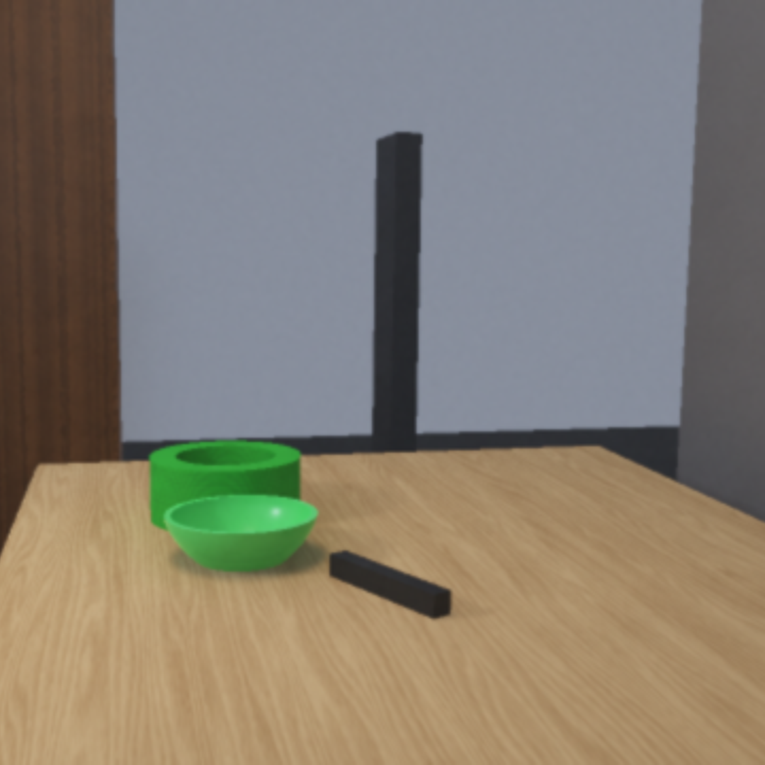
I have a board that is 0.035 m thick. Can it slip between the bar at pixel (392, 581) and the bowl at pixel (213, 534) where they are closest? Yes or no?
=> No
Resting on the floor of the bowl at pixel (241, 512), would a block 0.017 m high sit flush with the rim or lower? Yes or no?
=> Yes
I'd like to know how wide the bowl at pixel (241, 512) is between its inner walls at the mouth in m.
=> 0.093
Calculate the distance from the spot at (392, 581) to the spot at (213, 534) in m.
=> 0.119
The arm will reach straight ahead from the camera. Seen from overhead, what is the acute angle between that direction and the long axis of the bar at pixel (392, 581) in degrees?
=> 39
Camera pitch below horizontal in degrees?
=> 8
